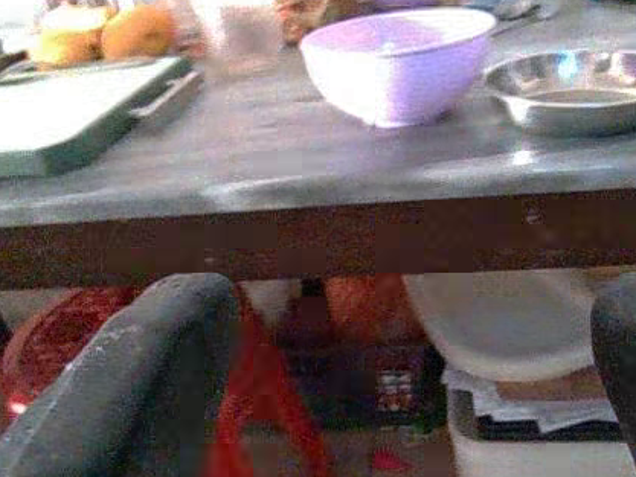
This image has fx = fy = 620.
> Give the range difference of the surface at (x=575, y=96) relative to the surface at (x=616, y=378). Give it in meters. Answer in a sentence.
The surface at (x=575, y=96) is more remote from the camera than the surface at (x=616, y=378) by 0.352 m.
> How far does the camera sit from the surface at (x=295, y=29) in meters? Answer in a sentence.
The surface at (x=295, y=29) lies at roughly 0.761 m from the camera.
> Which lies at a shorter distance from the camera: the surface at (x=499, y=211) or the surface at (x=6, y=386)? Answer in a sentence.
Looking at the surface at (x=499, y=211) and the surface at (x=6, y=386), the camera sits closer to the surface at (x=499, y=211).
